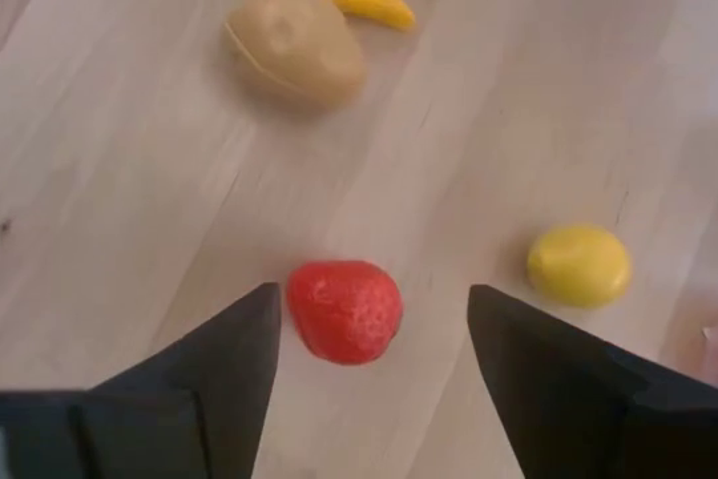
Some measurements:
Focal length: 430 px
Query: If the arm must stay on the far side of the yellow lemon at pixel (579, 264) from the tan potato at pixel (297, 52), which side of the yellow lemon at pixel (579, 264) should it be on, right or left? Answer in JSON.
Result: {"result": "right"}
Query: If this photo were rotated 180 degrees, would the yellow lemon at pixel (579, 264) end up right of centre? Answer in JSON.
Result: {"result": "no"}
Query: With scissors working up from the picture's bottom, which of the red strawberry at pixel (343, 309) or the tan potato at pixel (297, 52) do they reach first? Answer in JSON.
Result: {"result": "the red strawberry"}
